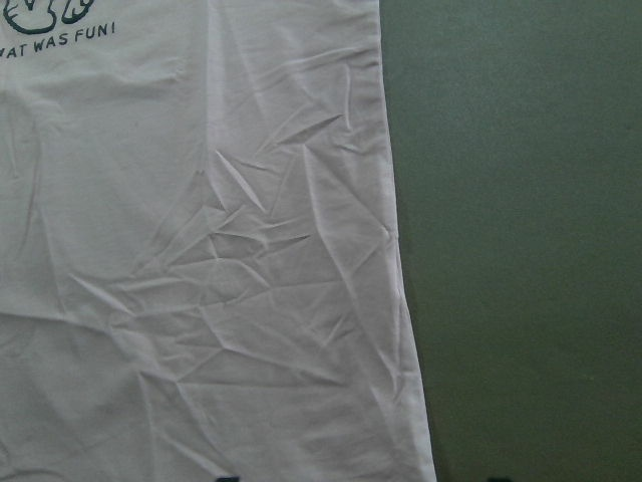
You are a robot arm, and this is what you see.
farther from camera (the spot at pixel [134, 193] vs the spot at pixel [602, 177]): The spot at pixel [134, 193]
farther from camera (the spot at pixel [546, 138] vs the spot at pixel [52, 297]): The spot at pixel [52, 297]
